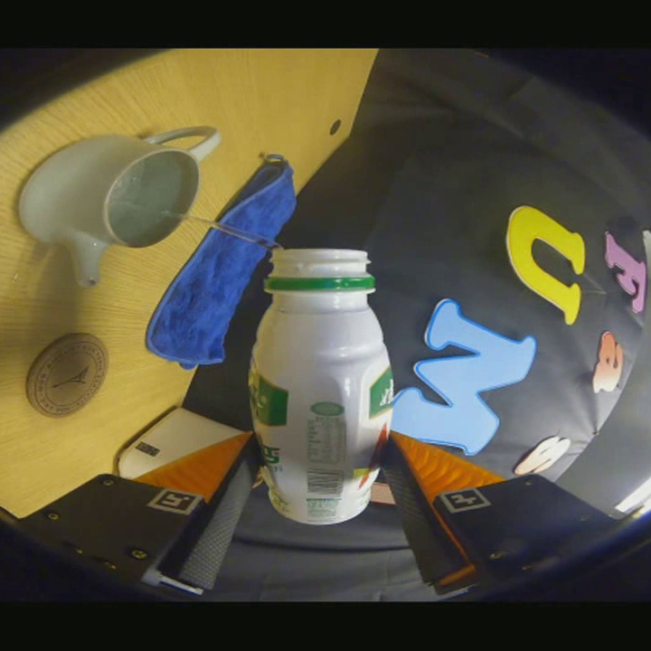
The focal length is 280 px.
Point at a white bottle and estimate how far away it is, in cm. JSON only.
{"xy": [322, 373], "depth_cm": 9.3}
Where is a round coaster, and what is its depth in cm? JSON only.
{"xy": [80, 369], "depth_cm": 17.3}
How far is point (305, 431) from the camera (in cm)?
10.0
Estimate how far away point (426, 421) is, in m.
0.502
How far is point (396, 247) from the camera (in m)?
0.479
